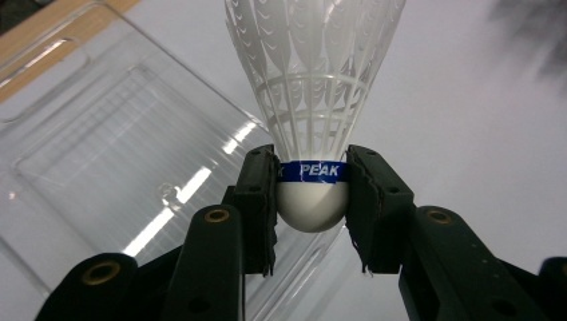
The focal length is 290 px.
Q1. Give me the depth of point <270, 76>. Answer in centimetres. Reply in plain English.
A1. Roughly 8.3 centimeters from the viewpoint.

Q2. Is the camera more than 10 centimeters away from point <449, 143>? Write 1 for yes and 0 for no.
A2. 1

Q3. Is point <58, 169> in excess of 20 centimeters from the lens? Write 1 for yes and 0 for no.
A3. 1

Q4. How far is point <333, 290> from me, looking through this camera, in centimetres? Reply in plain English.
A4. That's 23.7 centimeters.

